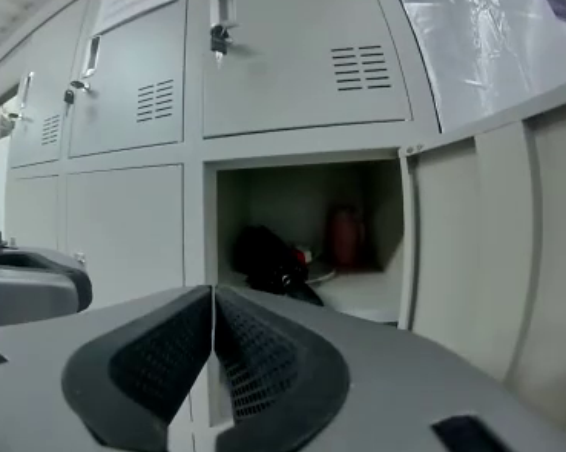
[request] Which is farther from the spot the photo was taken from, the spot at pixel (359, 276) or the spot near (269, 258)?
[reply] the spot at pixel (359, 276)
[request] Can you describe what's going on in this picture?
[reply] A gripper with dark, mesh-textured fingers is in front of a bank of pale grey lockers, some with keys hanging from their locks. One locker stands open, and inside its shadowy compartment are a black item, a reddish object and something pale and flat. The door of that locker is swung out to the right.
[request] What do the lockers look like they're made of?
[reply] They look like they're made of painted sheet metal.
